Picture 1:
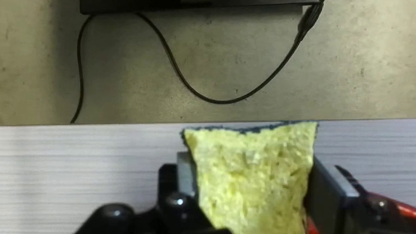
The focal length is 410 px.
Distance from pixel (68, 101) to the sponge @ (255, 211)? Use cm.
104.5 cm

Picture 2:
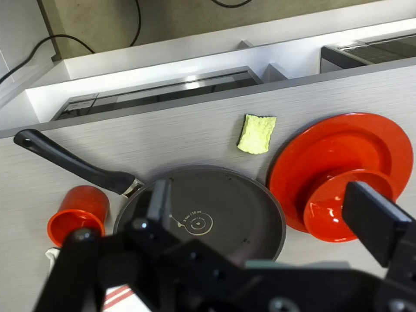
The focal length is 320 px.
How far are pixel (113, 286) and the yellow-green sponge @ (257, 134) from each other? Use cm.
44.3 cm

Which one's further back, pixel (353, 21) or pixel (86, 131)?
pixel (353, 21)

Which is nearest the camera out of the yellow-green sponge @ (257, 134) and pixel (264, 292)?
pixel (264, 292)

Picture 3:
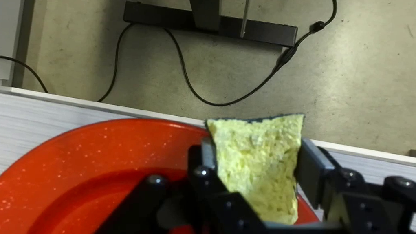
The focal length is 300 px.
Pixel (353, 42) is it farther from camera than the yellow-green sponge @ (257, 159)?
yes

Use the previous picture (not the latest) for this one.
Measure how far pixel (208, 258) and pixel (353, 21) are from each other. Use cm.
139.4 cm

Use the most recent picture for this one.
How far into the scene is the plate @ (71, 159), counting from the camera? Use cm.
18.5 cm

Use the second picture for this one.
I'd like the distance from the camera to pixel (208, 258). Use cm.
9.2 cm

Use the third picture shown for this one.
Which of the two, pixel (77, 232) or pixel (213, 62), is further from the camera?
pixel (213, 62)

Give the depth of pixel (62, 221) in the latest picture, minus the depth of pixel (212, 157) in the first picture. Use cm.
4.0 cm

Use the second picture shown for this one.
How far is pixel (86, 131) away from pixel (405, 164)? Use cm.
54.6 cm

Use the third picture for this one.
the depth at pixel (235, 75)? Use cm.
112.0 cm

